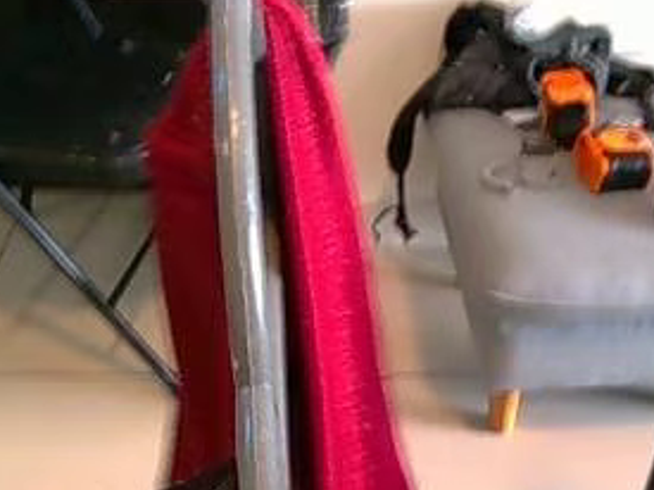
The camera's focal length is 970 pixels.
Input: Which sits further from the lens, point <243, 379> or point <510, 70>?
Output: Point <510, 70>, by depth.
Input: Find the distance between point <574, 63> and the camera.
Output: Depth: 119.1 cm.
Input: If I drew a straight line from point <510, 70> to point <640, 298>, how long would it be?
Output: Close to 36.6 cm.
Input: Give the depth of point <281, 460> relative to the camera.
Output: It's about 10.1 cm away.
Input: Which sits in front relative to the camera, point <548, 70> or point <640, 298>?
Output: Going with point <640, 298>.
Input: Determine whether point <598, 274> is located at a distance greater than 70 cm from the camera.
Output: yes
